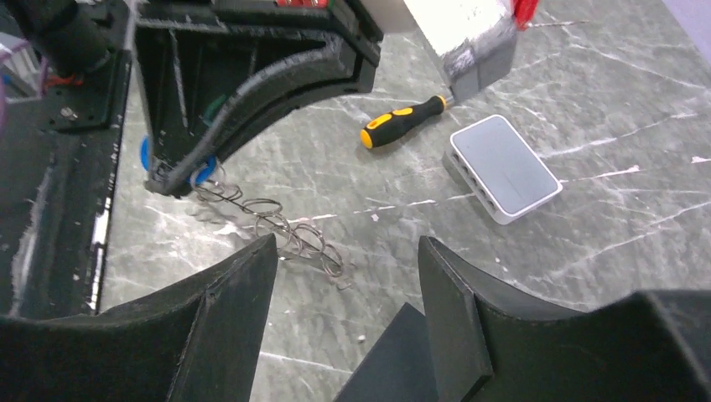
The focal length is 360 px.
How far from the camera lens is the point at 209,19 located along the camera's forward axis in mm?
145

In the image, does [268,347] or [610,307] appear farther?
[268,347]

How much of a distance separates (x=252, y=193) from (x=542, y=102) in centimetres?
34.1

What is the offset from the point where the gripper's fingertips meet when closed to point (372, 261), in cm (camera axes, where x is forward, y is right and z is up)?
(19.0, 1.6, -3.9)

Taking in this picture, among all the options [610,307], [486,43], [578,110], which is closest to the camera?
[610,307]

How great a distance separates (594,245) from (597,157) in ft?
0.340

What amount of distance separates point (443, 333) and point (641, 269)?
335 mm

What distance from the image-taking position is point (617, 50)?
0.457m

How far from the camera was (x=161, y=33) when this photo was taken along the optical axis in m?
0.158

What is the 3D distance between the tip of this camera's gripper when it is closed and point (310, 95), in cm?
7.1

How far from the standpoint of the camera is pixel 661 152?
39.5cm

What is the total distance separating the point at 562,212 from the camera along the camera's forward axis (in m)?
0.364

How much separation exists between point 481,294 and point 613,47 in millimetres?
524

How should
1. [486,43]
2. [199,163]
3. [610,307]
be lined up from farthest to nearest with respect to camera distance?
1. [199,163]
2. [486,43]
3. [610,307]

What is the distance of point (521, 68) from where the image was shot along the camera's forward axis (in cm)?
44.2

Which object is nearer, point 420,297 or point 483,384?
point 483,384

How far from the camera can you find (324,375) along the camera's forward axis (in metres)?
0.299

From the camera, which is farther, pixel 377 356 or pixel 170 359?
pixel 377 356

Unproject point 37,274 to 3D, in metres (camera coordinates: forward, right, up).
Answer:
(0.326, -0.294, -0.068)

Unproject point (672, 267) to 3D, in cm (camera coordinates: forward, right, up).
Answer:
(34.2, 29.5, -6.5)

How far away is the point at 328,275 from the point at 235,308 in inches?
9.23

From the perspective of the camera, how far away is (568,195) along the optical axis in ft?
1.217

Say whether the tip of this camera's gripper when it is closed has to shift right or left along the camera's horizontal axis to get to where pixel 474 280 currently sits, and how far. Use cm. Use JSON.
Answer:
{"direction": "right", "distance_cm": 3.5}

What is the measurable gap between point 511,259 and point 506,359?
0.999 feet

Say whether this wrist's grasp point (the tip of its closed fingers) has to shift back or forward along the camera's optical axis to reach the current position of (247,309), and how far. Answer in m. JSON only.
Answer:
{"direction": "back", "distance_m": 0.036}

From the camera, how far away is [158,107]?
6.92 inches

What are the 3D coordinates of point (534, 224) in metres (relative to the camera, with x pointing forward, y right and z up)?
(0.357, 0.170, -0.025)
